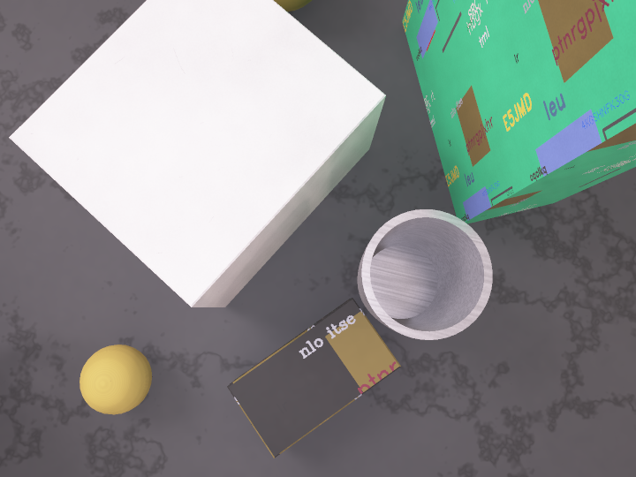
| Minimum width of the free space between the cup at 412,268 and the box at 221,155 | 0.041 meters |
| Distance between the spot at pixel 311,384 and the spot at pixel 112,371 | 0.111 meters |
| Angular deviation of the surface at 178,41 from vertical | 90° |
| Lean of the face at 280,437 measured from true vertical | 90° |
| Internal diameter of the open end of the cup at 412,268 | 0.054 meters |
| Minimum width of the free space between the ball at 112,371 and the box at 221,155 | 0.051 meters |
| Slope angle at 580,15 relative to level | 90° |
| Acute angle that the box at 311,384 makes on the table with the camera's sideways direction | 35° |
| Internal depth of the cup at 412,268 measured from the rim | 0.084 meters |
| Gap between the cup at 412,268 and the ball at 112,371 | 0.132 meters |
